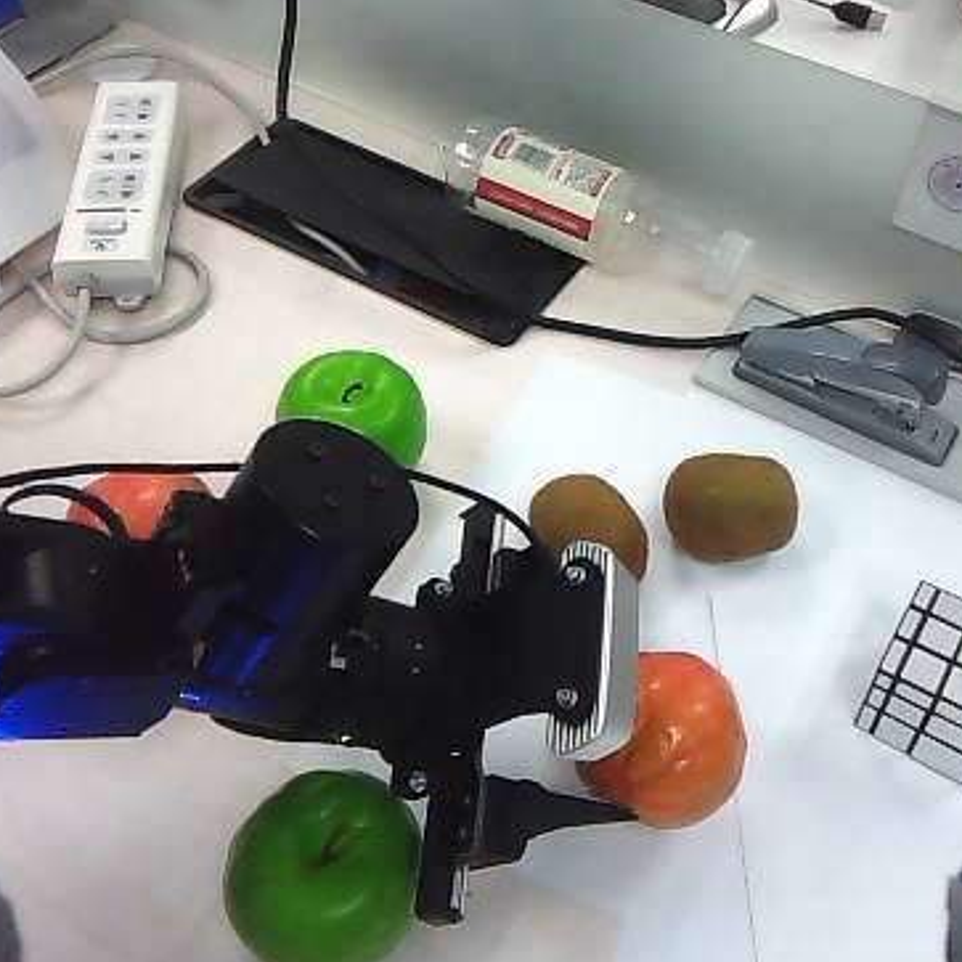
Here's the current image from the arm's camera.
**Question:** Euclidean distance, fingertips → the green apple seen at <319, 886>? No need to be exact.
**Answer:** 41 cm

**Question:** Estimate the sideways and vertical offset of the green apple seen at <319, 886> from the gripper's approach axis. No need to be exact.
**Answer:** 10 cm left, then 32 cm down

